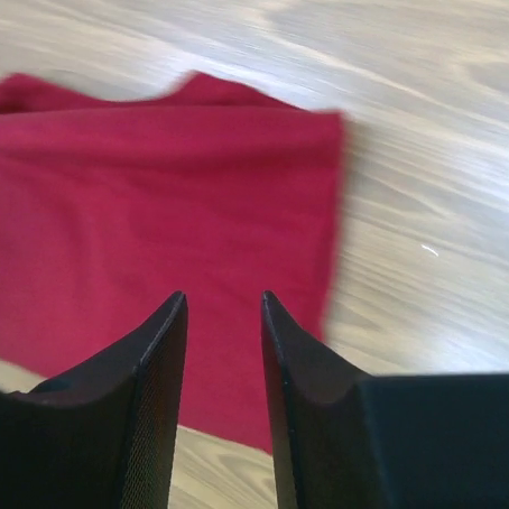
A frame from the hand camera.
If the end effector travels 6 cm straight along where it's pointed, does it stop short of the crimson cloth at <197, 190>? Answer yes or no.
yes
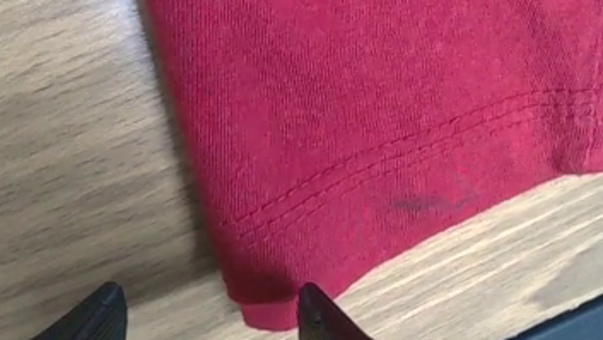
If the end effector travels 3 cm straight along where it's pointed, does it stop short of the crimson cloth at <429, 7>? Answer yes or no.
yes
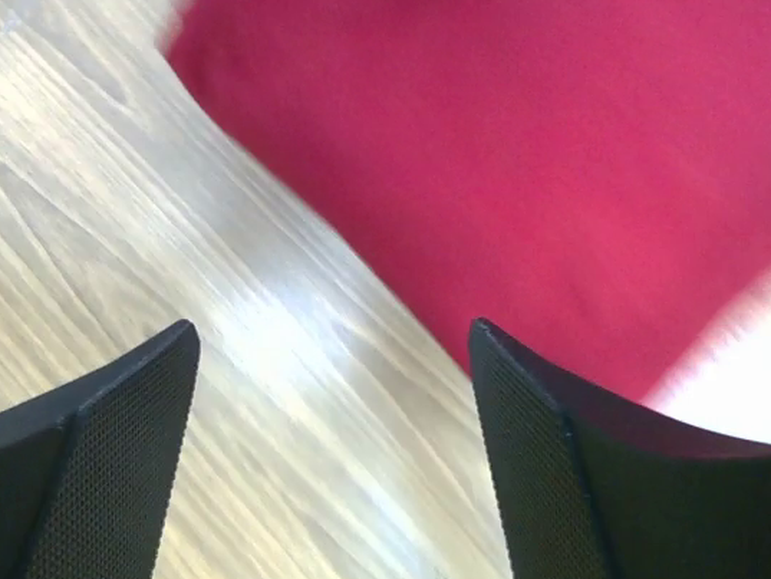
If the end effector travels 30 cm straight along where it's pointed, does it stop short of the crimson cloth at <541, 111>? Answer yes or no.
no
